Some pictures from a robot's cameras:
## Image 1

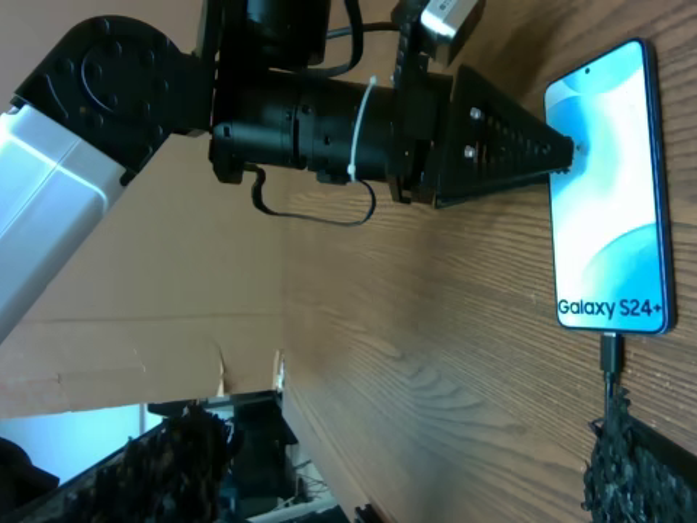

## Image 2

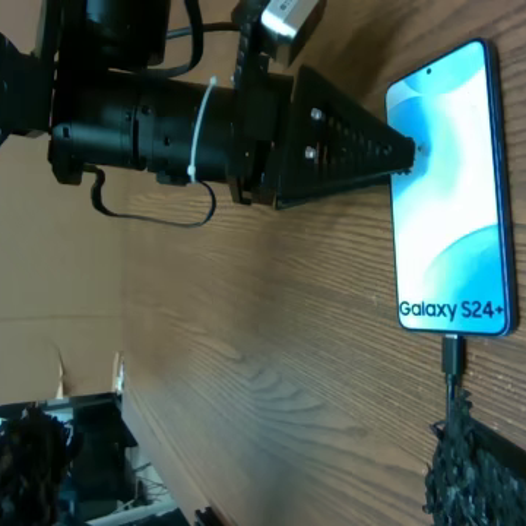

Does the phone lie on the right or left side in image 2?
Right
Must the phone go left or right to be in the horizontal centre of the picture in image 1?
Left
